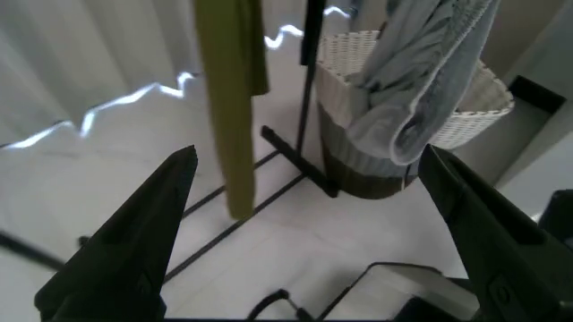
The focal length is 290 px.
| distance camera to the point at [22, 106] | 41 inches |
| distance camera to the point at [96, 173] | 41 inches |
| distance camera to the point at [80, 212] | 38 inches |
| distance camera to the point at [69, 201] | 38 inches |
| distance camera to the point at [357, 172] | 36 inches |
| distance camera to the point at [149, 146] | 45 inches |
